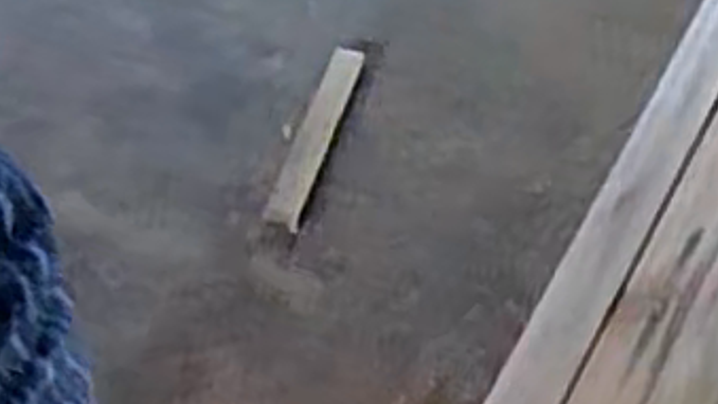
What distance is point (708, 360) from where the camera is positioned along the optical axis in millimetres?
838

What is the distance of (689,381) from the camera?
2.715 ft

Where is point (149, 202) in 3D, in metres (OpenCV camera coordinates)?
(-0.248, 0.000, 1.678)

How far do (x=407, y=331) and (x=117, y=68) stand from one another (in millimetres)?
528

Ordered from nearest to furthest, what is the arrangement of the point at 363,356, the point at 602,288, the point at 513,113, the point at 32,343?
the point at 32,343 < the point at 602,288 < the point at 363,356 < the point at 513,113

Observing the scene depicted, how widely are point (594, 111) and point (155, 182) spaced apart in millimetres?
546

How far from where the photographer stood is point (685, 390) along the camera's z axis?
32.42 inches

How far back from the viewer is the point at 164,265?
1614mm

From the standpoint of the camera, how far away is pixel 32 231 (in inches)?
16.11

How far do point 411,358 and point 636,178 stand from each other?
697 millimetres

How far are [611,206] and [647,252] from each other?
0.141ft

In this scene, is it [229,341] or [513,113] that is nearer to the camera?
[229,341]

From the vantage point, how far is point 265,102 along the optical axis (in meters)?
1.770

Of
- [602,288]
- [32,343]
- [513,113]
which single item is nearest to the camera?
[32,343]

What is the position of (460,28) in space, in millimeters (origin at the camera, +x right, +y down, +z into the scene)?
(131, -224, 1820)

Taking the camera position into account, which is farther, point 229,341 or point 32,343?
point 229,341

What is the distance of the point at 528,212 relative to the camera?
167.1 cm

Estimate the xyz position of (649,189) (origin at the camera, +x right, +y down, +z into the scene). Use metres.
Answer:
(0.189, -0.008, 0.913)

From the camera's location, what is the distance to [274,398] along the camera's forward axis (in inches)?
61.07

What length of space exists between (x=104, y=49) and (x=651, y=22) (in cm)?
70.5

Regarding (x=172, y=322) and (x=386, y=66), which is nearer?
(x=172, y=322)

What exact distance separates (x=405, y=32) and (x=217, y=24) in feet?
0.802

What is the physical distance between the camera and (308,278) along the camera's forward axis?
1.606 m
